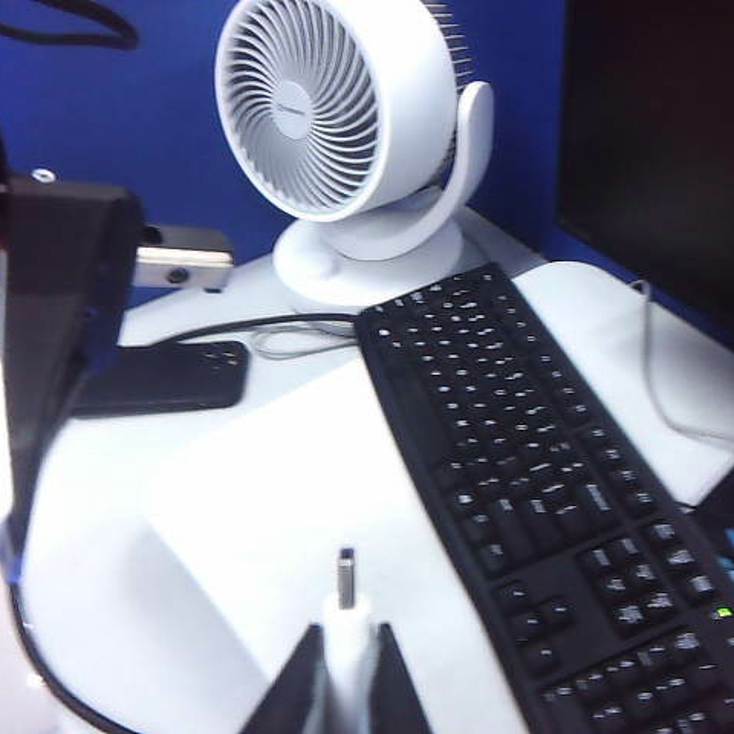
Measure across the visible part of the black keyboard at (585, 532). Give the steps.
Actual size ≈ 14.3 cm
Opposite edges: (479, 610), (658, 480)
Apparent size = √((658 - 479)² + (610 - 480)²) = 221 px
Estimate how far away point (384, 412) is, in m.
0.555
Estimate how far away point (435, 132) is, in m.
0.588
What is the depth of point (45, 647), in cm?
49.1
